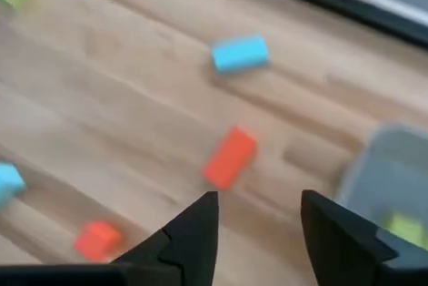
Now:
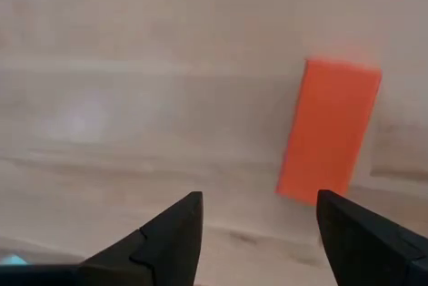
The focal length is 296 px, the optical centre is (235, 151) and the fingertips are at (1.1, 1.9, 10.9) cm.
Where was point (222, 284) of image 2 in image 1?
[143, 222]
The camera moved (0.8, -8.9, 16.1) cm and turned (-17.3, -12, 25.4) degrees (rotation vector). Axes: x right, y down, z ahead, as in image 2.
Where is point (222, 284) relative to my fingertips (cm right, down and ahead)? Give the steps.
Match in image 1: (143, 222)
Lens distortion: small
Without the rotation = (143, 222) rotated by (17.3, 12, -25.4) degrees = (226, 150)
Disparity in y = 150 - 284 = -134 px
Pixels from centre = 150 - 151 = -1 px
Depth = (focal length * move down - pixels from centre * move ahead) / disparity = (296 * (-8.9) - (-1) * 16.1) / (-134) = (-2634.4 - (-16.1)) / (-134) = -2618.3 / (-134) = 19.5 cm
Right of the camera = (x - centre x) * depth / focal length = (222 - 235) * 19.5 / 296 = -0.9 cm
Down from the camera = (y - centre y) * depth / focal length = (284 - 151) * 19.5 / 296 = 8.8 cm
From the fingertips = (right, down, depth) - fingertips = (-0.9, 8.8, 19.5) - (1.1, 1.9, 10.9) = (-2.0, 6.9, 8.6) cm
Between the fingers? no
